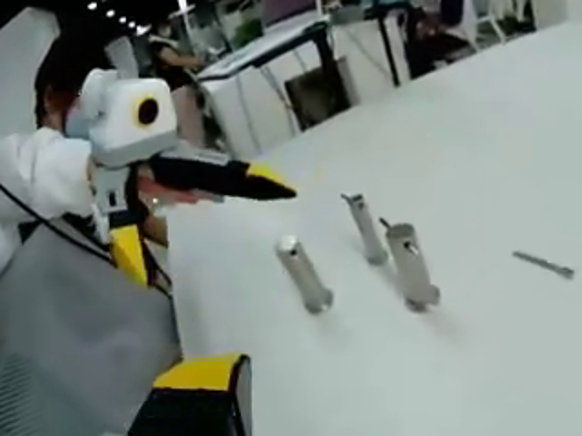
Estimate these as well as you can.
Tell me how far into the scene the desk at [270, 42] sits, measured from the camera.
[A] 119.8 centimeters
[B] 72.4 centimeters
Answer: B
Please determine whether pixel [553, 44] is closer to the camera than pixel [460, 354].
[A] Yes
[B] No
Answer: B
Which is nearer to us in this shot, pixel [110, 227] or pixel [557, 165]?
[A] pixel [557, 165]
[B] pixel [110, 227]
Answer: B
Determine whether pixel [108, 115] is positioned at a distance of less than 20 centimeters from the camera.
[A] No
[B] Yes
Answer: A
